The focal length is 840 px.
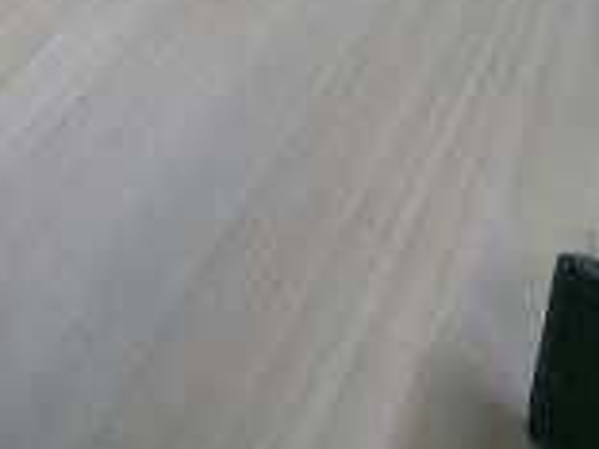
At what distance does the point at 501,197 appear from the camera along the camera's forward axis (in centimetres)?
12.7

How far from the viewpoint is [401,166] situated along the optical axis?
12.7 centimetres

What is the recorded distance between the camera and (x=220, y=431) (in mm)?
103

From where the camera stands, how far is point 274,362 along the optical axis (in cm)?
10.9

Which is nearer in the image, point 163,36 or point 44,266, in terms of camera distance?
point 44,266

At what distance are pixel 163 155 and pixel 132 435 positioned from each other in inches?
1.65

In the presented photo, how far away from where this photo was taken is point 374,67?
0.446ft

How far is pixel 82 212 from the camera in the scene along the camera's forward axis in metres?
0.12

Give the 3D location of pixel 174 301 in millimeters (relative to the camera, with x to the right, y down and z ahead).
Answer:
(-17, 10, 111)

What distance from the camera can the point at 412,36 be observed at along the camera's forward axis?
0.14 m

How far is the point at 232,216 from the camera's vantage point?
0.12m

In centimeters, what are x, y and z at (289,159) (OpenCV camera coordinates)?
(-0.2, -1.0, 12.5)

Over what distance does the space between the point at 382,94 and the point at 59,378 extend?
6.6cm

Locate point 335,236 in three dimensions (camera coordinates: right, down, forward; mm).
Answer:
(4, 2, 120)

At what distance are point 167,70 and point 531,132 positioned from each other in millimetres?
56

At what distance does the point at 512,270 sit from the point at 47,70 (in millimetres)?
74

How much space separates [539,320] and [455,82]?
0.04 meters

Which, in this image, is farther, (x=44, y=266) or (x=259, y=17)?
(x=259, y=17)

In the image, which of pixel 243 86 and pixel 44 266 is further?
pixel 243 86

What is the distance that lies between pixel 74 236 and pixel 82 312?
0.038ft

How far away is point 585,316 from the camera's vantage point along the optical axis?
0.09 meters
